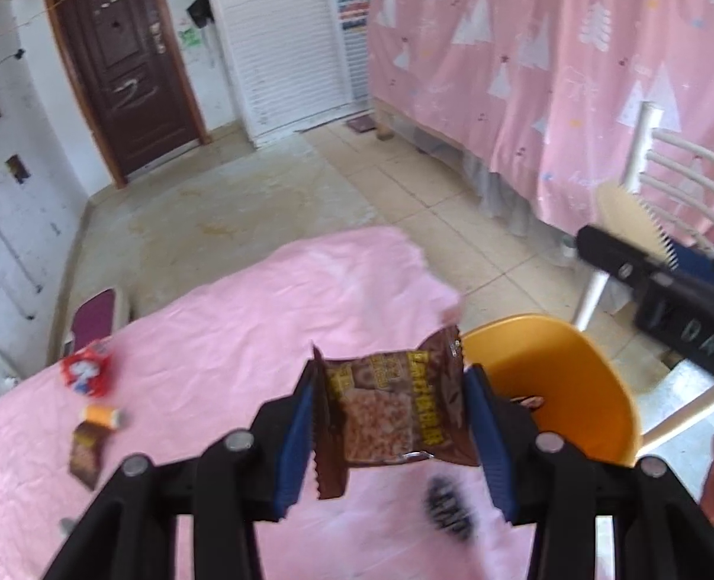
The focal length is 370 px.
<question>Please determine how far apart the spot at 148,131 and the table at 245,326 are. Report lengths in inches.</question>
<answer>114.4 inches</answer>
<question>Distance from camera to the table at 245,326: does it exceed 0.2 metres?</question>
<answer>yes</answer>
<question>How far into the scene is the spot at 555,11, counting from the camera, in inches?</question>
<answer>29.7 inches</answer>
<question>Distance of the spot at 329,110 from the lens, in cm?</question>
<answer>237.9 centimetres</answer>
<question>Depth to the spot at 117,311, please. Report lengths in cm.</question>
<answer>131.4 centimetres</answer>
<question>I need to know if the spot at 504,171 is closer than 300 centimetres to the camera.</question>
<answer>yes</answer>
